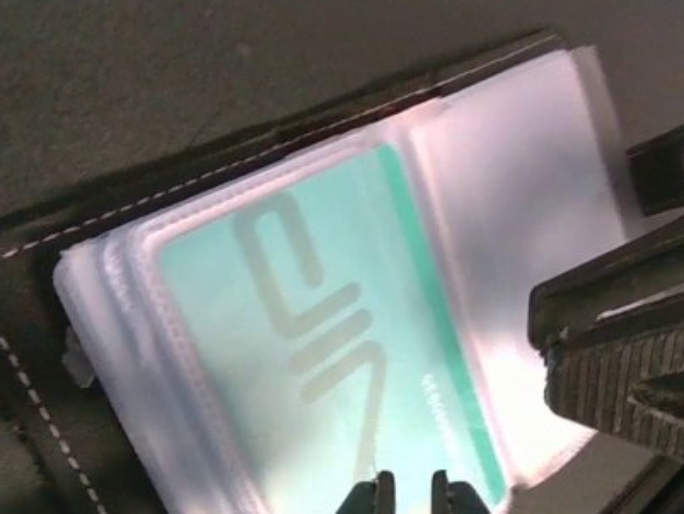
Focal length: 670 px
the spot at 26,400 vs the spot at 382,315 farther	the spot at 382,315
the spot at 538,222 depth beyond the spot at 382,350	3.1 cm
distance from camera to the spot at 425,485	13.5 cm
